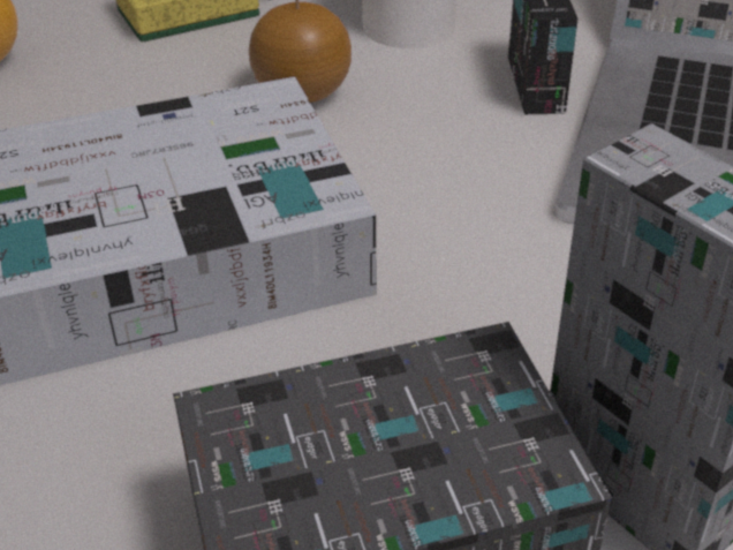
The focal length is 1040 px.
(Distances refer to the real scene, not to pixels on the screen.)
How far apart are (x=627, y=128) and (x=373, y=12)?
0.224 m

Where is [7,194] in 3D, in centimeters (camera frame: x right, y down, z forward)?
(-19.3, -4.3, 56.3)

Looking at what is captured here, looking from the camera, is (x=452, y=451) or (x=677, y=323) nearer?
(x=677, y=323)

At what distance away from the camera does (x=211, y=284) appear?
0.538 metres

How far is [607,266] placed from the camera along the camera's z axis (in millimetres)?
396

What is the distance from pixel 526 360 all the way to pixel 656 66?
1.251 feet

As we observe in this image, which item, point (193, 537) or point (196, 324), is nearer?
point (193, 537)

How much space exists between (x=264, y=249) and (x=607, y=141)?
264 millimetres

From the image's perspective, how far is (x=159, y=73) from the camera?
0.777 metres

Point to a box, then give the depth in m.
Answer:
(686,334), 0.376 m

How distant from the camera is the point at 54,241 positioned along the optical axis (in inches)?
20.92

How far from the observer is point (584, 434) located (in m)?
0.454

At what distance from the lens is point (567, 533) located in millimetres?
401

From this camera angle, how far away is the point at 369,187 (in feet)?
2.173

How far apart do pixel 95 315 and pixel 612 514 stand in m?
0.269

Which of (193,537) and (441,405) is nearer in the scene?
(441,405)

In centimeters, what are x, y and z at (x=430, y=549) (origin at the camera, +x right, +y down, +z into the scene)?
(2.3, 10.1, 38.1)

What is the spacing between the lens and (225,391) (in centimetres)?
43.9
